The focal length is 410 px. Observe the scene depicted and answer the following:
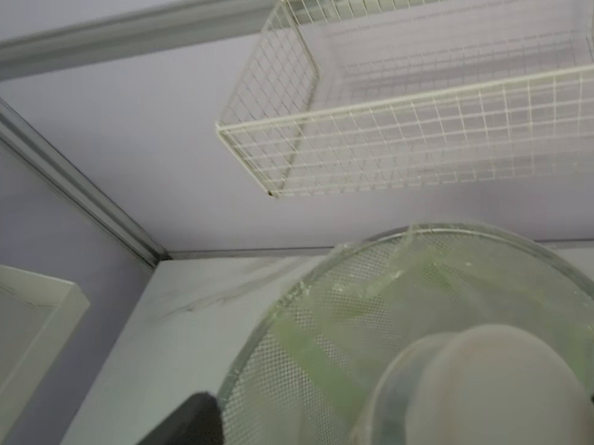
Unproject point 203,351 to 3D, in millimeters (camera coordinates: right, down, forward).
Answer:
(-127, 177, 692)

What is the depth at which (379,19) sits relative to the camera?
365 mm

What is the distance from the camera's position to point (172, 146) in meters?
0.628

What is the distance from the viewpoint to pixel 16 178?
0.708 metres

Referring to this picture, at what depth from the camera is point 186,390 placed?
66.4 cm

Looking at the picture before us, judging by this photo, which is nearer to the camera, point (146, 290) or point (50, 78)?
point (50, 78)

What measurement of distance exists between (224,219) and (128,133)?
0.618 feet

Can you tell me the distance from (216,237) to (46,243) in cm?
23.5

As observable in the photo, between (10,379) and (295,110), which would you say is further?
(10,379)

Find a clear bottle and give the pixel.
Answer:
[490, 428]

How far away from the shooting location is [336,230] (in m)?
0.669

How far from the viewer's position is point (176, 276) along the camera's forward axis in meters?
0.817

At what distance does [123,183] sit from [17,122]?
147 millimetres

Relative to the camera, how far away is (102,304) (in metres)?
0.809

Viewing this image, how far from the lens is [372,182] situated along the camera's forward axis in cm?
54.6

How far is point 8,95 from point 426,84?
562 millimetres

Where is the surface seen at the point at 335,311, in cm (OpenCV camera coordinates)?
(3.2, 6.2, 32.0)

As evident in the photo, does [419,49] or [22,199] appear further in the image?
[22,199]
